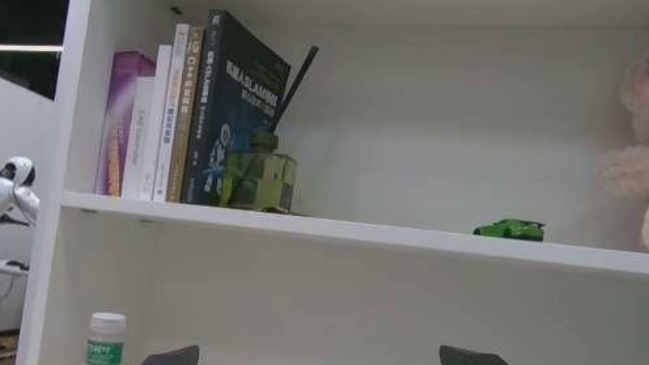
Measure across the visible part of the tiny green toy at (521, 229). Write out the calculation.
Real size ≈ 5.8 cm
Edge pixels: (485, 226), (543, 232)
Size in pixels = √((543 - 485)² + (232 - 226)²) = 58 px
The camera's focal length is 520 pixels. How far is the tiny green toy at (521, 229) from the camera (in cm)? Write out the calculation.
Depth = focal length × real size / size in pixels = 520 × 5.8 / 58 = 52.0 cm
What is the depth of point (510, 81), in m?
0.732
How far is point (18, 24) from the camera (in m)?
6.658
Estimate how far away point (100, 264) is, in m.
0.730
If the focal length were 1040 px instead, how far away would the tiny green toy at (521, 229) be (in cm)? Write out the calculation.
Depth = focal length × real size / size in pixels = 1040 × 5.8 / 58 = 104.0 cm
